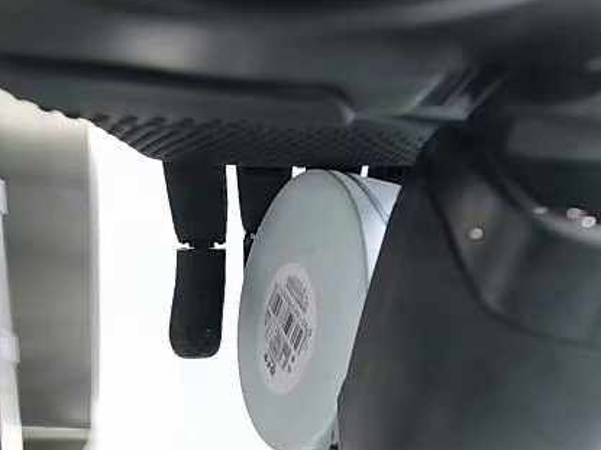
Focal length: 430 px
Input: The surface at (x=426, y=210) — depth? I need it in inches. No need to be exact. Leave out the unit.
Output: 2
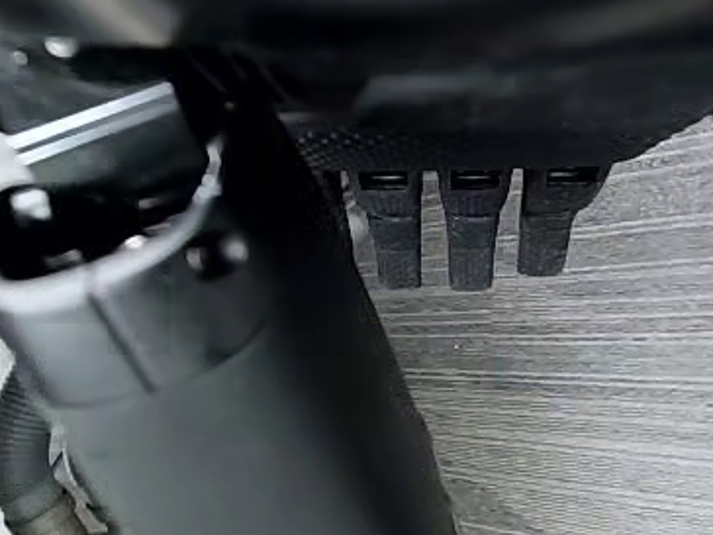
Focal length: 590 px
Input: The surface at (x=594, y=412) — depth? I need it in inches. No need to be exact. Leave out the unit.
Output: 22
